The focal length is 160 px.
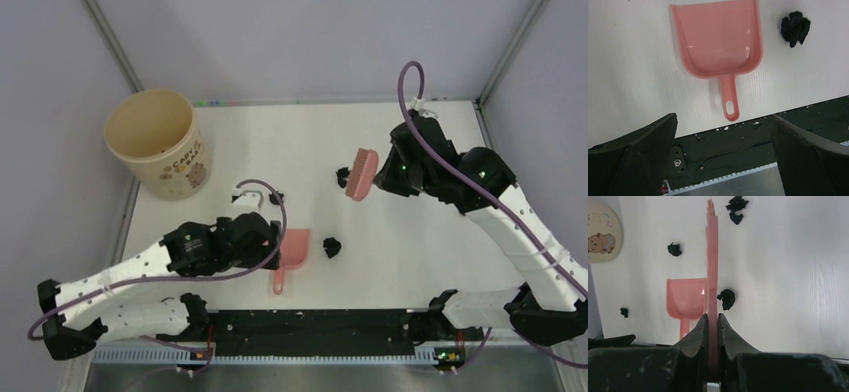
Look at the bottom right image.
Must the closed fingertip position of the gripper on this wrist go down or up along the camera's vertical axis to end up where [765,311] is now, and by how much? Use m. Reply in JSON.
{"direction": "down", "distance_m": 0.024}

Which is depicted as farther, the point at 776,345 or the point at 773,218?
the point at 776,345

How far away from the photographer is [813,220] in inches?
14.28

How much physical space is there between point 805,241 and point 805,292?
120 millimetres

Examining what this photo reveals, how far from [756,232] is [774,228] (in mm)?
44

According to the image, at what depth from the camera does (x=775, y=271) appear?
40.9cm

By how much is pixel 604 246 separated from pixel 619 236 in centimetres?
6.4

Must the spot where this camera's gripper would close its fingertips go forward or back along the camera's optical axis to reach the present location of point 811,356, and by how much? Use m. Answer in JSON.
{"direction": "back", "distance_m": 0.114}

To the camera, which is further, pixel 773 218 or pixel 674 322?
pixel 674 322

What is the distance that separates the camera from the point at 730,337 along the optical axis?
0.09m

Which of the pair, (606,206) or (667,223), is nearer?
(667,223)

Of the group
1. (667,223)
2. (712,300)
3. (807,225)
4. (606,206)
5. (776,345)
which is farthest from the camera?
(606,206)

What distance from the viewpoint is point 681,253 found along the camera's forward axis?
0.50m

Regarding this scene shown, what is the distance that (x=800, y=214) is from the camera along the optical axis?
37.0cm

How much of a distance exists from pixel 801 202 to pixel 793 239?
0.278 ft

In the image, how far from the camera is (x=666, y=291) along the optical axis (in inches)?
21.21

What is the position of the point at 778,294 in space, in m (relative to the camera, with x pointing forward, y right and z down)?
(0.414, 0.156, -0.004)

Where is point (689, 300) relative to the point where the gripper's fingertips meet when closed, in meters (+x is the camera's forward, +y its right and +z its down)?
(0.363, -0.088, -0.004)

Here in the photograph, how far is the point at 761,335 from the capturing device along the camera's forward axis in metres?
0.45

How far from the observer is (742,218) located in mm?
417

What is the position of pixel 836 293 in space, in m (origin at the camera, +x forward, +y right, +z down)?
(0.369, 0.275, -0.005)

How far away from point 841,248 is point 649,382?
1.470 ft

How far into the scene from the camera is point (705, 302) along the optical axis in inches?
19.27

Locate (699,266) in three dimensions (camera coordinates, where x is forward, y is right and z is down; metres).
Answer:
(0.482, -0.056, -0.086)

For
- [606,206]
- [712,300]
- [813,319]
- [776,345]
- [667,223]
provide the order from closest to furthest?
1. [712,300]
2. [813,319]
3. [776,345]
4. [667,223]
5. [606,206]

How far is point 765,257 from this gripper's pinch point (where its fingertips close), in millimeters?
314

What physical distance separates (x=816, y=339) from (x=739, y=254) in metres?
0.29
